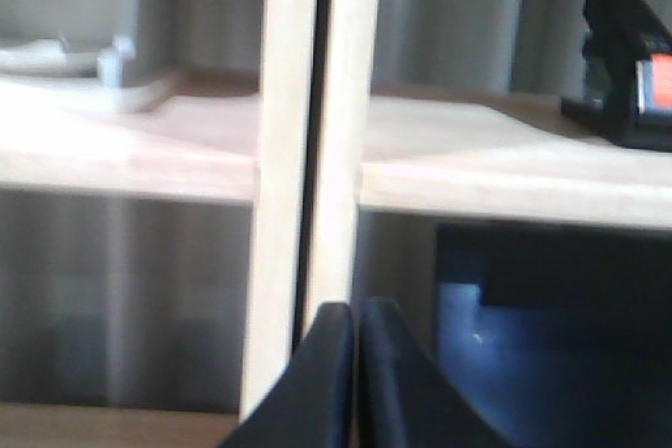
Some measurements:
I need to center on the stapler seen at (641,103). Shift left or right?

Right

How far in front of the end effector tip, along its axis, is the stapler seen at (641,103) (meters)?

0.234 m

